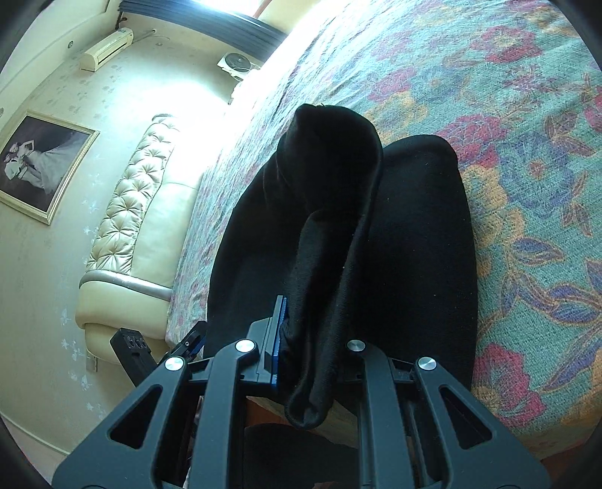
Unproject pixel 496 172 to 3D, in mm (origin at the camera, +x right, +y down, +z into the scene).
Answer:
(116, -41, 99)

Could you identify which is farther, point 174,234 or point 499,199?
point 174,234

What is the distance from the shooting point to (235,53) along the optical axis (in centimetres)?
202.1

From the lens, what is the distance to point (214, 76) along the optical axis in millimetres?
2017

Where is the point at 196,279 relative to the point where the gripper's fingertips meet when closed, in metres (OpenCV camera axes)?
(-0.340, 0.087, 0.552)

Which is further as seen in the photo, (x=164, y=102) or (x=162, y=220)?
(x=164, y=102)

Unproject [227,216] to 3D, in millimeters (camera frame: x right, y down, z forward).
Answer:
(-194, -63, 570)

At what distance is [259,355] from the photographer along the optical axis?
0.080 metres

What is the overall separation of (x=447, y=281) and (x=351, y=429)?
14.1 centimetres

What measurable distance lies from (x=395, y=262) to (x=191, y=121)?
1835 millimetres

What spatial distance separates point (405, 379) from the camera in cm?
6.5

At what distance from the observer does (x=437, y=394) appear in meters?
0.051

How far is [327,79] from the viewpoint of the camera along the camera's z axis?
1.094 ft

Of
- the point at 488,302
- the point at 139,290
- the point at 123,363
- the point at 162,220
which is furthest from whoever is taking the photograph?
the point at 162,220

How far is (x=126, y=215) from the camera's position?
1035 mm

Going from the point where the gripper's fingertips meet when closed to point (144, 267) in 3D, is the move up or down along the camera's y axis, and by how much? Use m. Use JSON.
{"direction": "down", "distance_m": 0.099}

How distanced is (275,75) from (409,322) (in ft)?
3.094

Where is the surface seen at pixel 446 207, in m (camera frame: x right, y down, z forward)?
(0.078, -0.018, 0.109)

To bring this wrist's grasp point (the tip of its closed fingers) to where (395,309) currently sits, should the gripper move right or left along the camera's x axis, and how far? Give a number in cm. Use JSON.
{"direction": "right", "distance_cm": 4.9}

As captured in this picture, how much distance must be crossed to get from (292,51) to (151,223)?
1.088 metres

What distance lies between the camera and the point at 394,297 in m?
0.118

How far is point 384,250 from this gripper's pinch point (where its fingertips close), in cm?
5.5

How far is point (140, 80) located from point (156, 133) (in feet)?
3.520

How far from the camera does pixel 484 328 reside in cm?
8.7

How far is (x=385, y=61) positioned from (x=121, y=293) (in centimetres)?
127.4

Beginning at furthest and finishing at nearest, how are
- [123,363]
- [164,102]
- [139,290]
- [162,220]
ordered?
[164,102]
[162,220]
[139,290]
[123,363]
